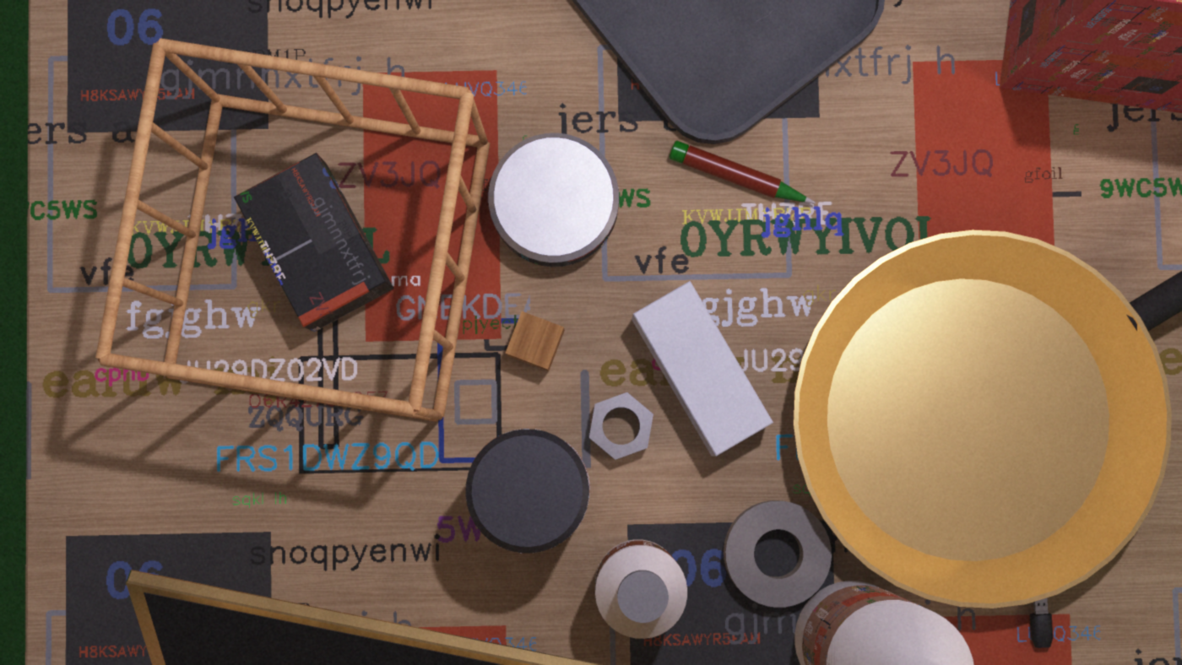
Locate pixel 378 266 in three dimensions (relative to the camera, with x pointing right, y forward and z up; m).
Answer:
(-0.137, 1.079, 0.043)

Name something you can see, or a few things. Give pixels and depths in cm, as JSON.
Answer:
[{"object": "can", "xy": [528, 490], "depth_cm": 99.6}, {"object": "plug", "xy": [1041, 624], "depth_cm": 108.8}]

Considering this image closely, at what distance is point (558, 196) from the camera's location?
1085 mm

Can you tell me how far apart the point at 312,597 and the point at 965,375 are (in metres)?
0.454

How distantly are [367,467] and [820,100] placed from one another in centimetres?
38.9

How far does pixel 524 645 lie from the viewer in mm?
1098

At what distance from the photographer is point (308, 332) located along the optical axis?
1.113m

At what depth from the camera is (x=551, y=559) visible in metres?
1.102

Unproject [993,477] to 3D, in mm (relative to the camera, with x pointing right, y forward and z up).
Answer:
(264, 1101, -95)

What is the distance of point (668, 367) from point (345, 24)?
320 millimetres

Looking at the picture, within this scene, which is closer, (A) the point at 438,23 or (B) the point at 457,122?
(B) the point at 457,122

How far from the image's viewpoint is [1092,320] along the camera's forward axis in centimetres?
109.4

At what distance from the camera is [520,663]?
2.980 ft

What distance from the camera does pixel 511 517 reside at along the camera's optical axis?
99.5cm

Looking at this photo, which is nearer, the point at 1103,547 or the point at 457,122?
the point at 457,122

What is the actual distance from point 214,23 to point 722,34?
13.47 inches

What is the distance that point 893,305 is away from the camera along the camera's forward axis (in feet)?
3.642
